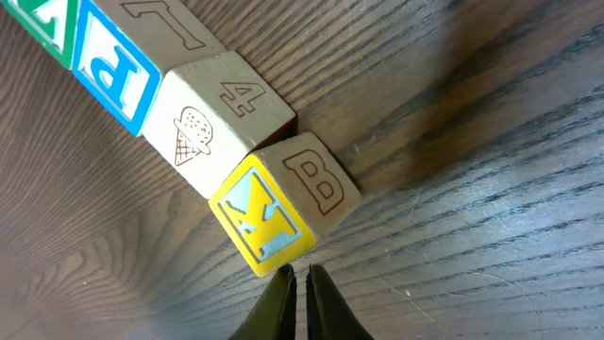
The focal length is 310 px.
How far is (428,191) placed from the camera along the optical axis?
9.9 centimetres

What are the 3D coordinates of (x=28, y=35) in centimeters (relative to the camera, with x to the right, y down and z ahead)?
(-13.6, -6.7, 15.2)

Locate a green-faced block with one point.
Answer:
(39, 22)

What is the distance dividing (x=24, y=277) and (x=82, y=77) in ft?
1.461

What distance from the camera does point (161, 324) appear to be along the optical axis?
26.1 centimetres

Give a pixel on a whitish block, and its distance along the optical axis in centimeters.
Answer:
(204, 123), 9.0 centimeters

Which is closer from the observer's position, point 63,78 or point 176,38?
point 176,38

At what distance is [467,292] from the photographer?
4.34 inches

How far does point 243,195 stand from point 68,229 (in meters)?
0.241

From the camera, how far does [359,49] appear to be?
0.087 meters

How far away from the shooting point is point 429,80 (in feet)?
0.274

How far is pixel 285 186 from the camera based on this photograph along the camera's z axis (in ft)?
0.286

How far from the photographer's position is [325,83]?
0.317ft

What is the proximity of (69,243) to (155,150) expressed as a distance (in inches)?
7.43

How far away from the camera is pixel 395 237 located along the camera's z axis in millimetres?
113

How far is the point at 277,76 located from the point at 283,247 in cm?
5.6

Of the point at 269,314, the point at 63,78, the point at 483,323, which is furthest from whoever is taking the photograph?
the point at 63,78

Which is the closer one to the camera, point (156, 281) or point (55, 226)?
point (156, 281)

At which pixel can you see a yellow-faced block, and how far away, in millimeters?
(269, 217), 91 millimeters

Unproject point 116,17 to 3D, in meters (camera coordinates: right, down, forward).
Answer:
(-0.053, -0.044, 0.089)
